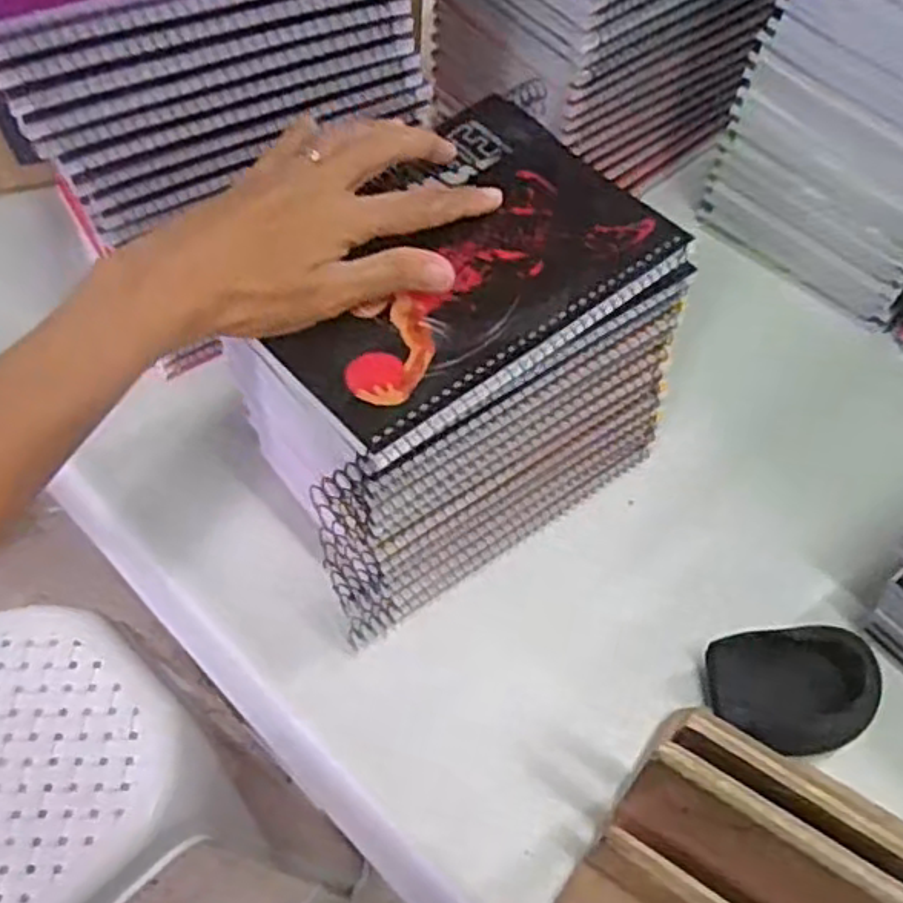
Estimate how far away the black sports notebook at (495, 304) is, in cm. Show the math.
Edge pixels: (358, 457), (645, 203)
Physical span ≈ 18.2 cm
Span in the image = √((645 − 358)² + (457 − 203)²) = 383 px
Focal length ≈ 860 px
Distance from the camera = focal length × physical span / span in the image = 860 × 18.2 / 383 = 40.9 cm
